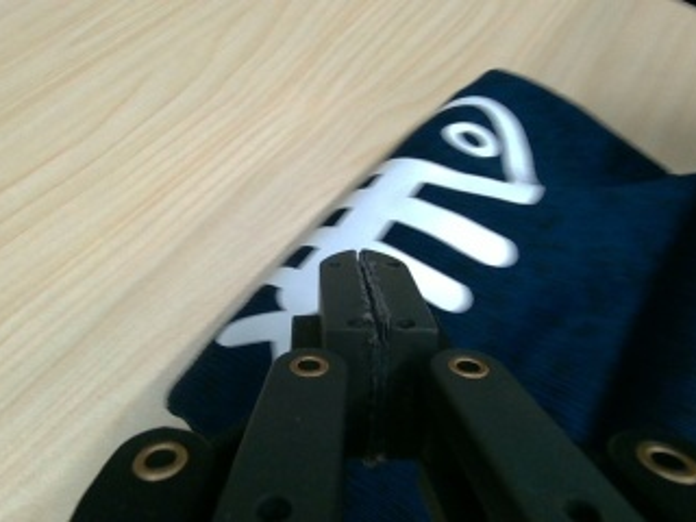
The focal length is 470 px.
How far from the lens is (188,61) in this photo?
250mm

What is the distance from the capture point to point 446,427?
67 mm

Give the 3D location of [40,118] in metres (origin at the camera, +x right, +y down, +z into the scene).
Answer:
(-0.149, -0.069, 0.218)

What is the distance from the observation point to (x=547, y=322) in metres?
0.18

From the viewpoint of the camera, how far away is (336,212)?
0.20 meters

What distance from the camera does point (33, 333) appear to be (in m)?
0.17

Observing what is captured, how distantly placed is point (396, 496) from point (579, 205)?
0.485 feet

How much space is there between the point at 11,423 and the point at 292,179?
0.479ft

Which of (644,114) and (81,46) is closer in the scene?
(81,46)

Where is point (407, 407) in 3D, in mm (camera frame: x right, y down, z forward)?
(10, 25, 82)

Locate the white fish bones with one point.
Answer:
[423,216]

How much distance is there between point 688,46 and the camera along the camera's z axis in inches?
12.78

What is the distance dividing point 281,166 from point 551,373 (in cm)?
14.4

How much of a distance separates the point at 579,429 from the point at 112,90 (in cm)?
25.6

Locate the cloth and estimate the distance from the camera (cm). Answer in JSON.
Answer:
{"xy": [618, 305], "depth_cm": 19.0}

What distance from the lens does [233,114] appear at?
0.775 ft

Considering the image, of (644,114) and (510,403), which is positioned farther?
(644,114)

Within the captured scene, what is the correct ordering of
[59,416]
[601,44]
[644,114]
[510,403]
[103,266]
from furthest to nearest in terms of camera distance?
[601,44]
[644,114]
[103,266]
[59,416]
[510,403]

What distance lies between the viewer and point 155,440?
0.192ft
